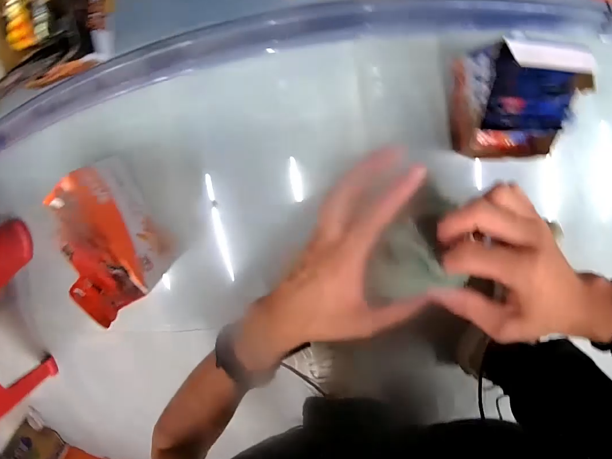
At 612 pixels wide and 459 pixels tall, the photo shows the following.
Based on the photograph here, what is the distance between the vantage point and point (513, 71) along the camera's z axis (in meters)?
0.290

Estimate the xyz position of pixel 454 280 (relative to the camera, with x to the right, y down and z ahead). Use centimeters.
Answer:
(9.4, 3.4, 21.1)

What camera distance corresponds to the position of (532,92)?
0.999 ft

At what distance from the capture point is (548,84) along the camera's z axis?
0.972ft

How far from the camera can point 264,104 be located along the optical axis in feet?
1.422

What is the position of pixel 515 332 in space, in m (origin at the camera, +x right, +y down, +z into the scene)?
(0.135, 0.073, 0.197)

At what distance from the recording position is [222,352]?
301mm

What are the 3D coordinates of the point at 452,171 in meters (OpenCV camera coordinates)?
(0.200, -0.079, 0.451)

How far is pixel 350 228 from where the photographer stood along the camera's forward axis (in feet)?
0.795

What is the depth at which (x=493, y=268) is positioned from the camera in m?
0.187

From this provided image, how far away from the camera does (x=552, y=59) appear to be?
0.792 ft

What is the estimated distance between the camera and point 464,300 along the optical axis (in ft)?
0.698
